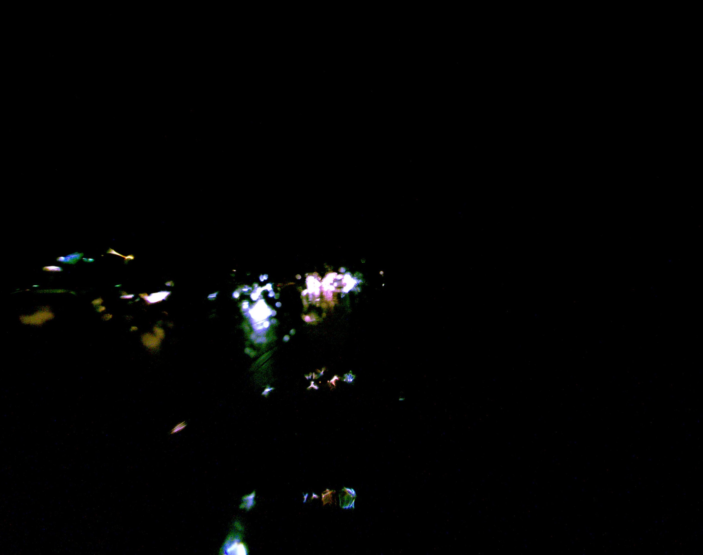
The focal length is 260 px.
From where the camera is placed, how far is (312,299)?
62.9 ft

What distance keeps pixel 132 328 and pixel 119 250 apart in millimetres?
42196

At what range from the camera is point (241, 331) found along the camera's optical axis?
808 centimetres

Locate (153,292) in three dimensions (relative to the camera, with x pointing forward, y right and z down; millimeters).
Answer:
(10540, -8142, 667)

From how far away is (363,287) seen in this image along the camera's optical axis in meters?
40.6

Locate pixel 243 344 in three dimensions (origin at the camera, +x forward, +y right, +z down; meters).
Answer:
(6.21, -2.66, 1.60)

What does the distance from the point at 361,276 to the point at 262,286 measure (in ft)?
70.3

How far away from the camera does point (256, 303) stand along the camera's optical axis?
16890mm

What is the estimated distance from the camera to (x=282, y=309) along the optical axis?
14018 millimetres

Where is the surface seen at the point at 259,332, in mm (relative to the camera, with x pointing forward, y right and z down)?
(7720, -2848, 1630)

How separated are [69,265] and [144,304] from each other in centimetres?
2431

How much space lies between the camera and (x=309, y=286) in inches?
1690

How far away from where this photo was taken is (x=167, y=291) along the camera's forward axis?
1103cm

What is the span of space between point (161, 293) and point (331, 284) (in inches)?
1921

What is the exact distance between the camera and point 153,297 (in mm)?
10584

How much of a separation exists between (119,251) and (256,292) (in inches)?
1416

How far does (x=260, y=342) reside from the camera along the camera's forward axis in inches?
257

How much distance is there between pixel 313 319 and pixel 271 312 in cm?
296
